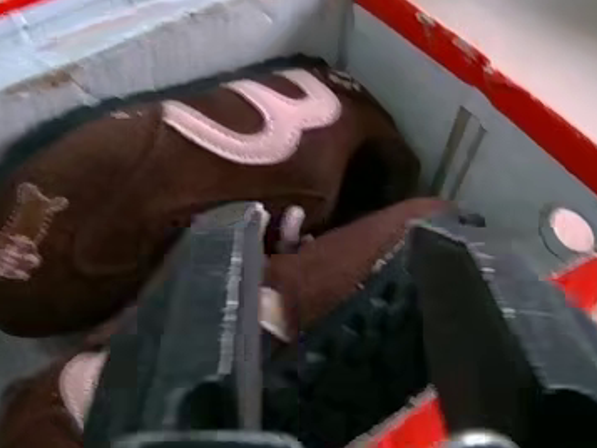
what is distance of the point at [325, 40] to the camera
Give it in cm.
approximately 26.3cm
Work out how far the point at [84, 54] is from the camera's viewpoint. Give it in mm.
approximately 206mm
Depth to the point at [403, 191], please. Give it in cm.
approximately 25.5cm
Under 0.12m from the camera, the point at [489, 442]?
yep
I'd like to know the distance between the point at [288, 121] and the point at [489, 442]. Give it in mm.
approximately 177mm
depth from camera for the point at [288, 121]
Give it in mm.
approximately 228mm
